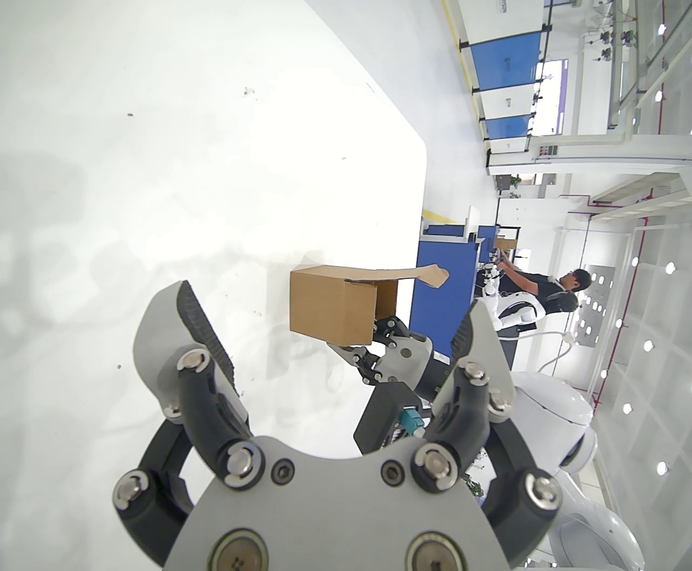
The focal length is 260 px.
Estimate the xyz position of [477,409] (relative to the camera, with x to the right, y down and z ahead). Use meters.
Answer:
(0.040, 0.033, 0.073)

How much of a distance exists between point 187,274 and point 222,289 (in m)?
0.038

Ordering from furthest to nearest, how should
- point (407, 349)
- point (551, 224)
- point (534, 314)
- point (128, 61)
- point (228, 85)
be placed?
1. point (551, 224)
2. point (534, 314)
3. point (407, 349)
4. point (228, 85)
5. point (128, 61)

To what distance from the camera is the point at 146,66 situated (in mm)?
164

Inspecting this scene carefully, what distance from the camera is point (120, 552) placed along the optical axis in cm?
19.3

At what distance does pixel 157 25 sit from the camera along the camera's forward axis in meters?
0.163

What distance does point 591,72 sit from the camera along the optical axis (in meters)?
3.923

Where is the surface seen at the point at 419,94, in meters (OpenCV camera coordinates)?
(0.778, -1.862, 2.359)

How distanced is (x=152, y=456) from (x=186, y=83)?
0.248m

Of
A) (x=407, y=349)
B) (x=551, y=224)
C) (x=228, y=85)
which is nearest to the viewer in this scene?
(x=228, y=85)

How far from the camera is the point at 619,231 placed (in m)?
4.757

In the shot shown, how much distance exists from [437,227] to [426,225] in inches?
5.82

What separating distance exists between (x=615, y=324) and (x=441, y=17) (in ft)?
20.284

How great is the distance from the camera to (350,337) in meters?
0.293

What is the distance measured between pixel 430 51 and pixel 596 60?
4.124m

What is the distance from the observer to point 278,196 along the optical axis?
0.947 ft

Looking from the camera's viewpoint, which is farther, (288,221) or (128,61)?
(288,221)

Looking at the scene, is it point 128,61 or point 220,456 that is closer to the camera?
point 220,456

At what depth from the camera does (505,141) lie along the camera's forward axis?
15.975ft

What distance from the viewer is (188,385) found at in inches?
2.92

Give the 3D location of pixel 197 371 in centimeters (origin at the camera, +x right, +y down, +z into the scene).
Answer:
(-4.3, 2.4, 7.8)

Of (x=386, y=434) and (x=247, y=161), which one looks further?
(x=247, y=161)

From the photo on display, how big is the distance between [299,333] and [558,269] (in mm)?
6995
